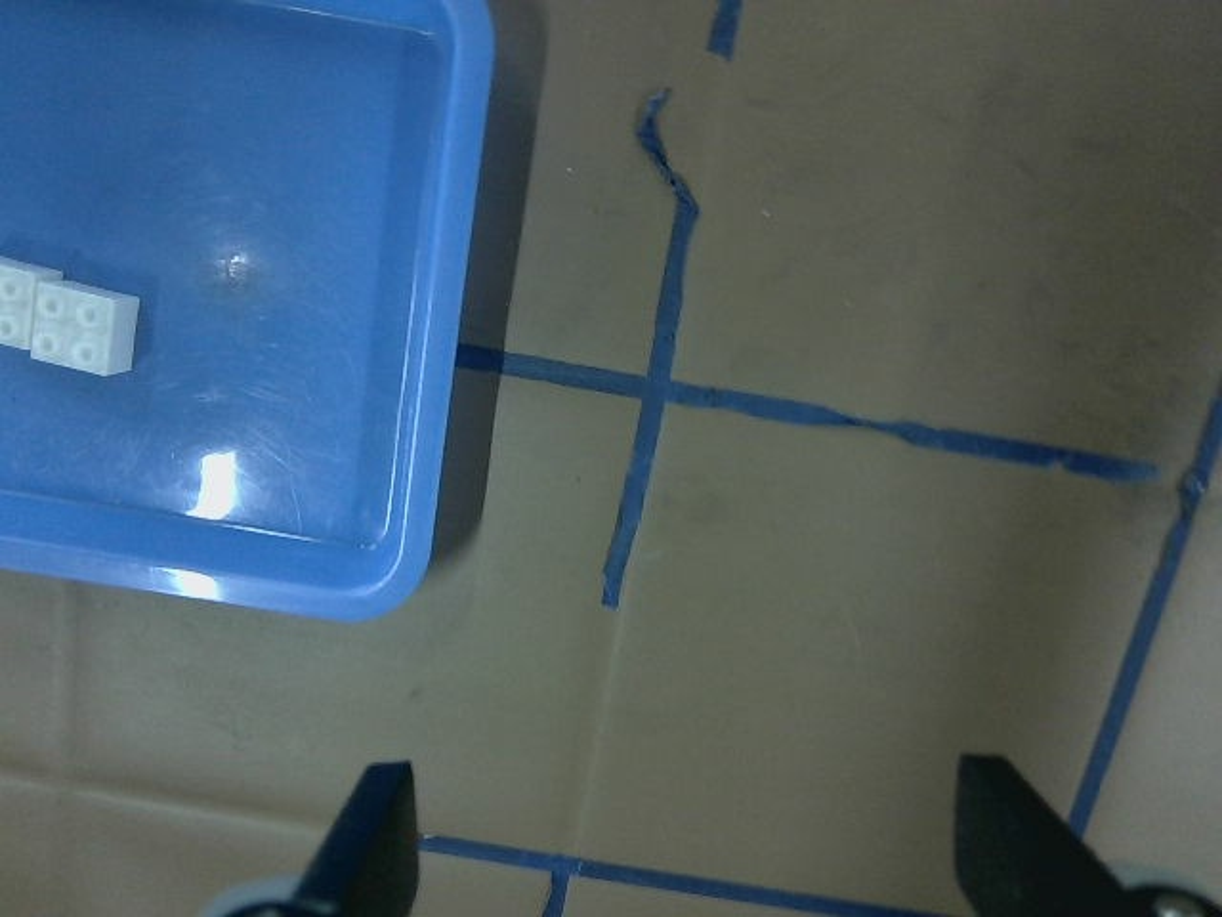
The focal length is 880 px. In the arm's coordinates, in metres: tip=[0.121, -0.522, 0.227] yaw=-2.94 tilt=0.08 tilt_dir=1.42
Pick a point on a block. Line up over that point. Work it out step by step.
Block: at (83, 323)
Where the gripper would land: (657, 504)
Error right in the picture ≈ -0.231 m
Error up in the picture ≈ 0.084 m
Picture right, in the arm's axes = (cos(yaw), sin(yaw)) = (cos(-2.94), sin(-2.94)) = (-0.980, -0.200)
Picture up, in the arm's axes = (-sin(yaw), cos(yaw)) = (0.200, -0.980)
Move = error right · picture right + error up · picture up = -0.231 · (-0.980, -0.200) + 0.084 · (0.200, -0.980) = (0.243, -0.036) m
Goal = tip + move = (0.121, -0.522) + (0.243, -0.036) = (0.364, -0.558) m
Distance to move = √(0.243² + (-0.036)²) = 0.246 m
Lined up before moving (within 0.02 m)? 0.246 ≥ 0.02, so no
